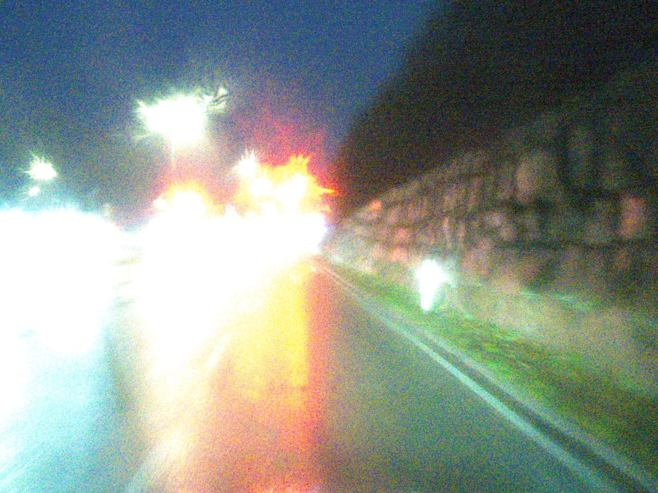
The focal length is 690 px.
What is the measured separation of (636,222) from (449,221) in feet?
24.8

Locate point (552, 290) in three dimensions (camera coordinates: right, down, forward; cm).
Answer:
(291, 56, 906)

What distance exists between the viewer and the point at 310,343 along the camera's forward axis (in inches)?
411

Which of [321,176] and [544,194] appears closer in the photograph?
[544,194]

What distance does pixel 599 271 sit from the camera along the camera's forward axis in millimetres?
7931

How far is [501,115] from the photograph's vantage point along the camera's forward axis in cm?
2610

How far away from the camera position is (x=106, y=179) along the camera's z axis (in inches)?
1106

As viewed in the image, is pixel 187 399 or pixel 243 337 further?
pixel 243 337

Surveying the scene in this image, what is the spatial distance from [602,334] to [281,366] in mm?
3724

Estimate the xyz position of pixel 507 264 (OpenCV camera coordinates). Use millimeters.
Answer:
(2851, 271, 11057)

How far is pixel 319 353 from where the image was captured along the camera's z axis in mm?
9546

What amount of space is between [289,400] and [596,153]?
4.66m

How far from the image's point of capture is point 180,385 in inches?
287

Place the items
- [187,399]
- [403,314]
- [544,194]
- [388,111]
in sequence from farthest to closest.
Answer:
[388,111]
[403,314]
[544,194]
[187,399]

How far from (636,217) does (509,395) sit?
215cm

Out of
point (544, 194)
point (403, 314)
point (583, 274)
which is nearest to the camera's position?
point (583, 274)

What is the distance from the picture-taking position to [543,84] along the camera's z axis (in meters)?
18.0

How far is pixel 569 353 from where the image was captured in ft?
27.3

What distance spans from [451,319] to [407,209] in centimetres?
794

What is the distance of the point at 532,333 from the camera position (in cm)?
949

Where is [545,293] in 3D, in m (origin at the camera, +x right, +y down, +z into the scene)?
(2.87, 0.59, 9.24)

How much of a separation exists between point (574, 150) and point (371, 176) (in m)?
42.8
